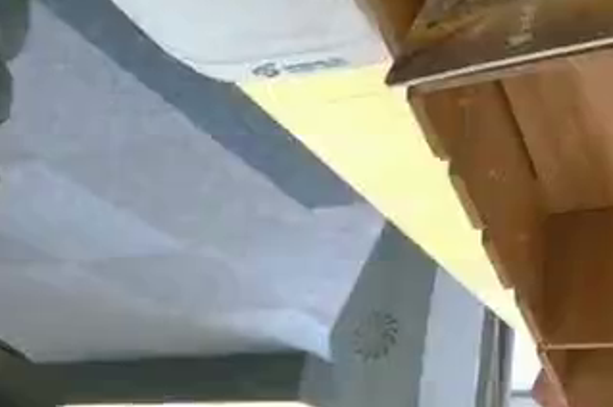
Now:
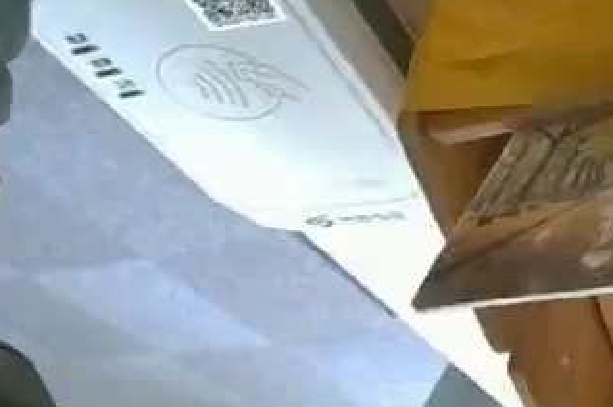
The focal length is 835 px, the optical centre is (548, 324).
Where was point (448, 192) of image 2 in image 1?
[394, 16]
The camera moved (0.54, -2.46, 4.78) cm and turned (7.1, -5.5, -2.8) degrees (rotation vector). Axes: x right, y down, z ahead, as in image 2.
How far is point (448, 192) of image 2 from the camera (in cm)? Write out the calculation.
Same point in image 1: (394, 16)
Lens distortion: small
With the camera's turn undone = (394, 16) rotated by (-7.1, 5.5, 2.8) degrees = (492, 127)
Shift in y = 127 - 192 = -65 px
Pixels from centre = 127 - 324 = -197 px
Depth = (focal length * move down - pixels from centre * move ahead) / shift = (835 * (-2.46) - (-197) * 4.78) / (-65) = (-2054.1 - (-941.66)) / (-65) = -1112.44 / (-65) = 17.1 cm
